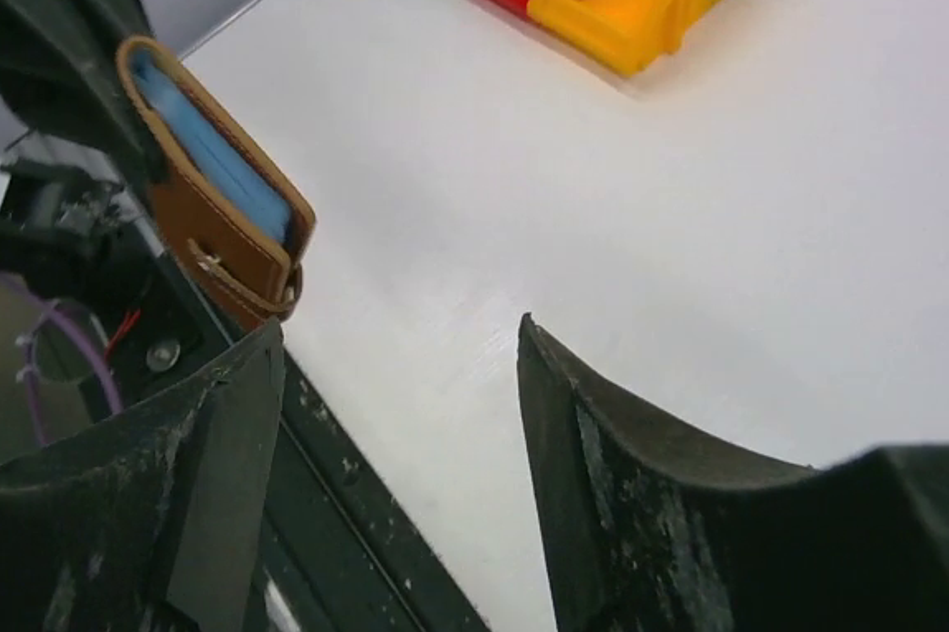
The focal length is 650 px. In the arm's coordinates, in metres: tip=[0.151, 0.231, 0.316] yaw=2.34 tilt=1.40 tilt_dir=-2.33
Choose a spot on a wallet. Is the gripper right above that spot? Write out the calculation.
Wallet: pixel (250, 273)
Spot straight below the gripper: (543, 522)
Gap right in the picture: about -0.053 m
Gap up in the picture: about 0.037 m
Picture right, in the arm's axes = (cos(yaw), sin(yaw)) = (cos(2.34), sin(2.34)) = (-0.696, 0.718)
Picture up, in the arm's axes = (-sin(yaw), cos(yaw)) = (-0.718, -0.696)
Move = gap right * picture right + gap up * picture up = -0.053 * (-0.696, 0.718) + 0.037 * (-0.718, -0.696) = (0.010, -0.064) m
Target = tip + move = (0.151, 0.231) + (0.010, -0.064) = (0.161, 0.167) m
Length of the move = sqrt(0.010^2 + (-0.064)^2) = 0.065 m
Lined up (within 0.02 m)? 0.065 >= 0.02, so no
